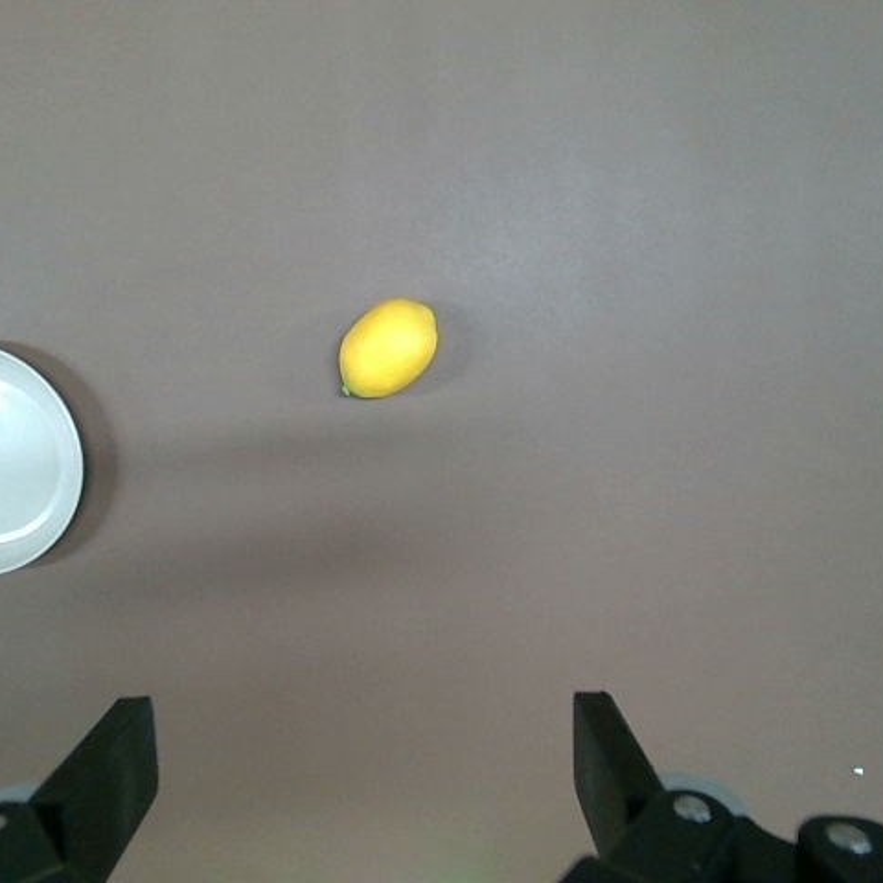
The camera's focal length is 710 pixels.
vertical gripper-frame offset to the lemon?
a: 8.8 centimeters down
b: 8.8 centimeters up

b

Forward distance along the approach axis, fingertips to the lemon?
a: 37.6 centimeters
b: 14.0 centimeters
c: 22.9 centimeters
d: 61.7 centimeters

a

